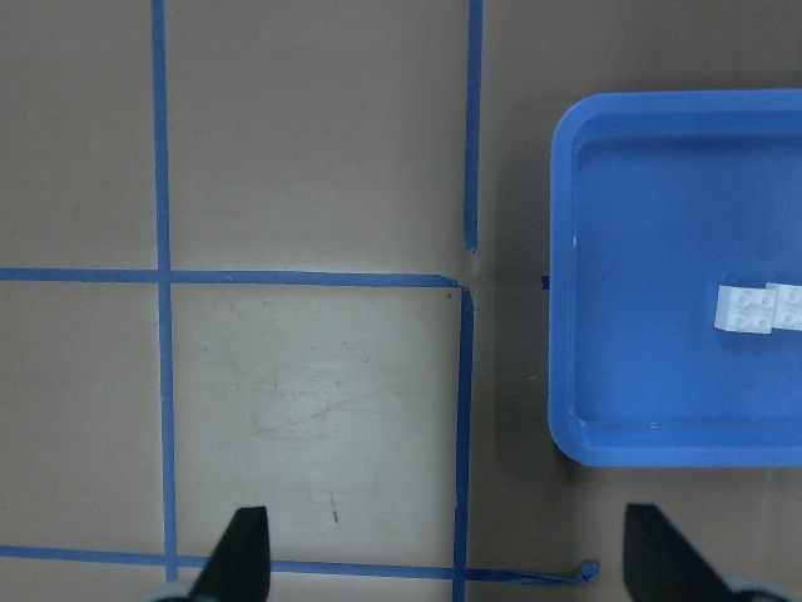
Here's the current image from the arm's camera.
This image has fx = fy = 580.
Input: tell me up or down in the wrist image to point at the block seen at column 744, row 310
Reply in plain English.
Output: Aiming the end effector at the block seen at column 744, row 310 requires, in the camera image, a move up.
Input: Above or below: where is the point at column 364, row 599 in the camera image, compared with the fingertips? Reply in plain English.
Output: In the camera image, the point at column 364, row 599 is below the fingertips.
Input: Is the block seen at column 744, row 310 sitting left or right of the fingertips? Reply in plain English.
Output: The block seen at column 744, row 310 is positioned to the gripper's right.
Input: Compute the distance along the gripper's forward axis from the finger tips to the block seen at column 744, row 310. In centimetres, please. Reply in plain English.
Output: Along the gripper's pointing direction, the block seen at column 744, row 310 lies ahead of the fingertips by 26.1 cm.
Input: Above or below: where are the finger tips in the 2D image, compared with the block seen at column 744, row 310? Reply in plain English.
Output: In the 2D image, the finger tips are below the block seen at column 744, row 310.
